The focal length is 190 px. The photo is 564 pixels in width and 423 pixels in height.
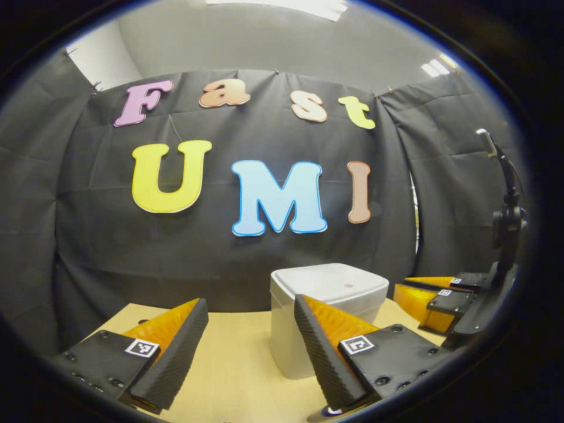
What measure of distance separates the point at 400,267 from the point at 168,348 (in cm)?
127.8

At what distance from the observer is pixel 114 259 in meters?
0.589

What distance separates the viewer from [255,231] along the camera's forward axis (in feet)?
2.470

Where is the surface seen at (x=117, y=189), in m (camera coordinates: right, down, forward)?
(-0.756, -0.130, 0.622)

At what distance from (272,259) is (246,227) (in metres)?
0.187

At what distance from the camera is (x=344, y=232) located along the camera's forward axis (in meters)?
0.887

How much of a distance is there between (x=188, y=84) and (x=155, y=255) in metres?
1.099

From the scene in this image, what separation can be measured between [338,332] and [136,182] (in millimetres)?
920

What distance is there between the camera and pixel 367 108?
3.369ft

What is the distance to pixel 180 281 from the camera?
0.665 m

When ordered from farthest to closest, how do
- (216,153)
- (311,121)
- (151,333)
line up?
1. (311,121)
2. (216,153)
3. (151,333)

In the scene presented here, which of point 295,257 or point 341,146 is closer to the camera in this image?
point 295,257

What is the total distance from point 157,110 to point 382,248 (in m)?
1.520

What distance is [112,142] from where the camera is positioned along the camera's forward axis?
629 mm

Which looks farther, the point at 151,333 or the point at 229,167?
the point at 229,167

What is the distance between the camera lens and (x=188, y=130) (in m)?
0.742

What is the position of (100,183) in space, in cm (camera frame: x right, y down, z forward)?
(-88.2, -17.9, 59.6)

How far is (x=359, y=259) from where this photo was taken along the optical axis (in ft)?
2.969

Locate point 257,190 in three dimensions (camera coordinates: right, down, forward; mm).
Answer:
(-102, -99, 770)

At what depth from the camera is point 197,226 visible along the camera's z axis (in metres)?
0.705

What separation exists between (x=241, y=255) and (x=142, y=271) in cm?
46.9

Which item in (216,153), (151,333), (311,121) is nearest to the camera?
(151,333)

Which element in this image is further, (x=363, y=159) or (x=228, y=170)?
(x=363, y=159)
